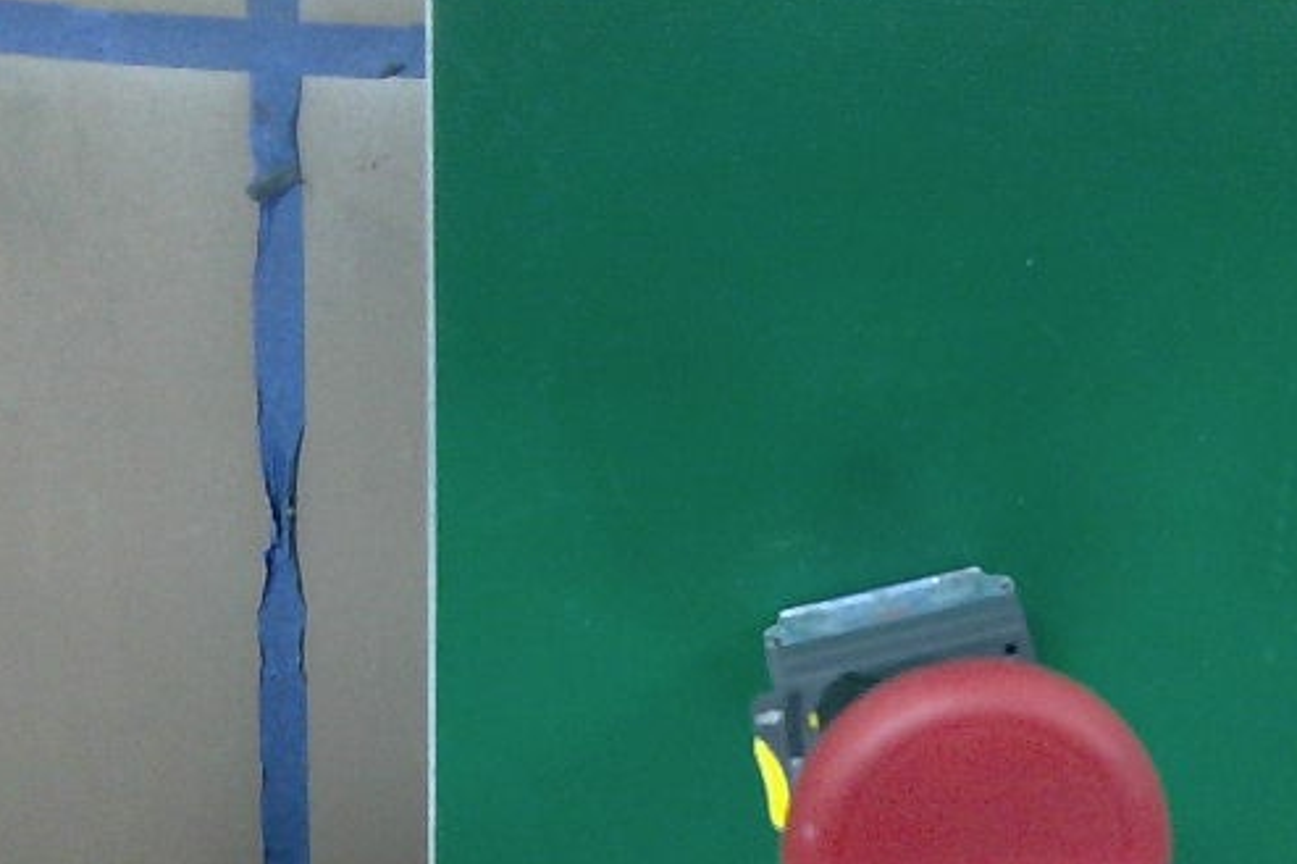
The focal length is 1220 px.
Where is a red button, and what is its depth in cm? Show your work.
Pixel: (978, 846)
Edges: (783, 849), (1169, 849)
Size in the image = 1169 − 783 = 386 px
True size ≈ 4.6 cm
Depth = focal length × true size / size in the image = 1220 × 4.6 / 386 = 14.5 cm
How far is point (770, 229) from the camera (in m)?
0.178
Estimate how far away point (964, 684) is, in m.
0.144
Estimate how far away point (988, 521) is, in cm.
18.5
